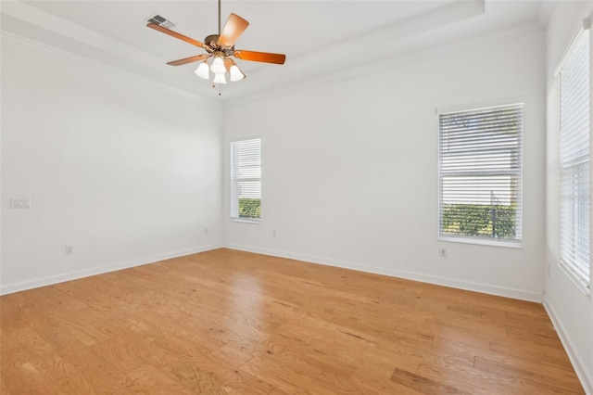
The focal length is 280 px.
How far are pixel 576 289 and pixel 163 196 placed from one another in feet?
17.3

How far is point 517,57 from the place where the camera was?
3137 millimetres

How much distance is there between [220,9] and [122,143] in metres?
2.57

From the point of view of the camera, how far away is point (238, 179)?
585cm

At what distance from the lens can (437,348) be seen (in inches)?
85.5

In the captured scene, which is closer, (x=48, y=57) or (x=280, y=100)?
(x=48, y=57)

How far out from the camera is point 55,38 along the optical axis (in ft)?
11.1

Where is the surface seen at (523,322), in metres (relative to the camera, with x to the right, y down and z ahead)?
(2.07, 1.14, 2.60)

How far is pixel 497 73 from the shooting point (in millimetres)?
3244

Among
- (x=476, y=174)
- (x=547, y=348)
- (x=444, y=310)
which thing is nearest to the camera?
(x=547, y=348)

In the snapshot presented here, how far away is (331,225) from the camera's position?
4559mm

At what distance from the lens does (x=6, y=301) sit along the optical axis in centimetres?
307

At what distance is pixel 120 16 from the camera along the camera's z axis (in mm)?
3236

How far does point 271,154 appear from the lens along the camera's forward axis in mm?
5227

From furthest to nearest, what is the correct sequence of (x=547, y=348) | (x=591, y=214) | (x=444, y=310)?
(x=444, y=310) → (x=547, y=348) → (x=591, y=214)

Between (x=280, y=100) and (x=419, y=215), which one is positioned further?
(x=280, y=100)

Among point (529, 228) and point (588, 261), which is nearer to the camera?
point (588, 261)

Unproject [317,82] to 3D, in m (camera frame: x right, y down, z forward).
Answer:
(0.34, -1.87, 4.61)

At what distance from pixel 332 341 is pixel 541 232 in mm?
2588

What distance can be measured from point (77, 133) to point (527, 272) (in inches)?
230

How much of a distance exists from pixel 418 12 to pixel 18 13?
4.29m

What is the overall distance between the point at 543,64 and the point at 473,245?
2.08m

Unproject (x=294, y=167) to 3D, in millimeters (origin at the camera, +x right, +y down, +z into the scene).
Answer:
(-40, -524, 4949)
